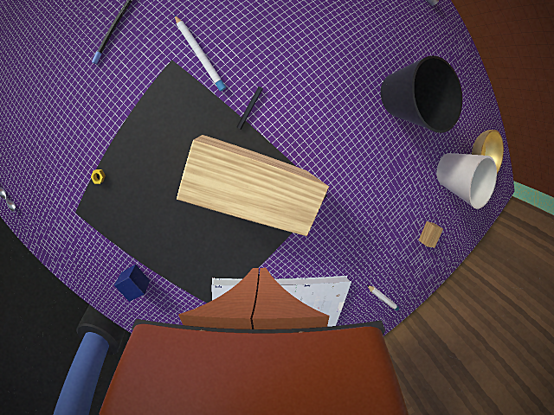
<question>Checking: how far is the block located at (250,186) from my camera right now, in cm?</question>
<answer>about 21.5 cm</answer>
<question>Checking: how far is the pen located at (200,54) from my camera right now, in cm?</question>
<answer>about 21.9 cm</answer>
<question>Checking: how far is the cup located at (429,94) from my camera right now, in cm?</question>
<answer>about 26.0 cm</answer>
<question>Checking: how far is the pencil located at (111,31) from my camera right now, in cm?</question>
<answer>about 18.5 cm</answer>
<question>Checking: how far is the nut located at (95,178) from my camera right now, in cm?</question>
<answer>about 24.4 cm</answer>
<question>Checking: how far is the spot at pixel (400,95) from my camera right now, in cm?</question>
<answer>about 23.1 cm</answer>
